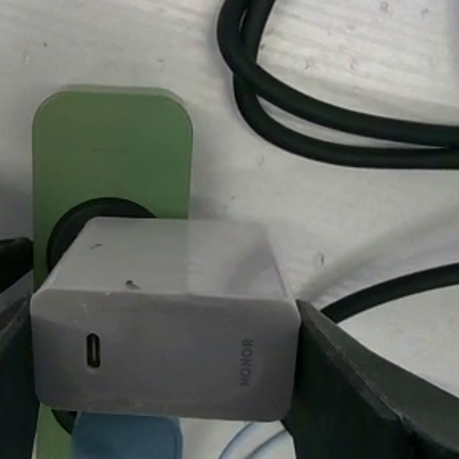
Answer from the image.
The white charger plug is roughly 5 centimetres across.
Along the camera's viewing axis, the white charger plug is 13 centimetres out.
